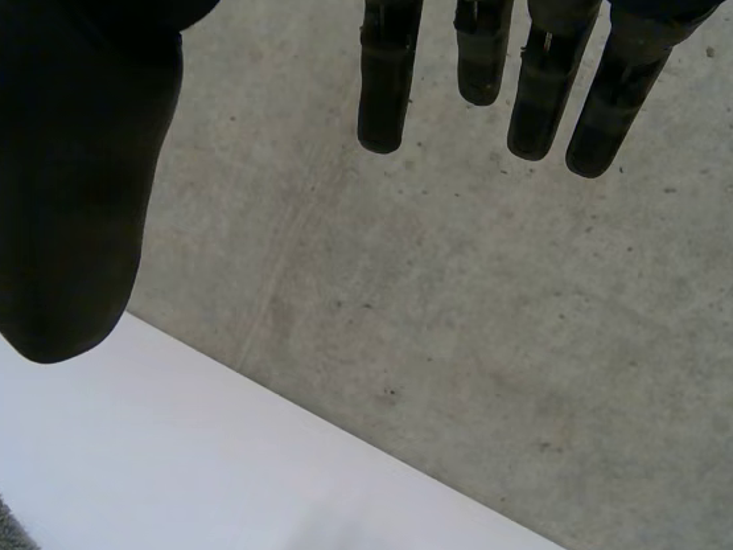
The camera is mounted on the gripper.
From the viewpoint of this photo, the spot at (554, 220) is 61.3 centimeters away.
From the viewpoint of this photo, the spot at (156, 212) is 74.2 centimeters away.
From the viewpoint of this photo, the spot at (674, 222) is 57.9 centimeters away.
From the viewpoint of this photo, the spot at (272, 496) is 50.7 centimeters away.
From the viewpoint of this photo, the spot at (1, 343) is 55.0 centimeters away.
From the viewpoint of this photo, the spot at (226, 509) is 46.5 centimeters away.
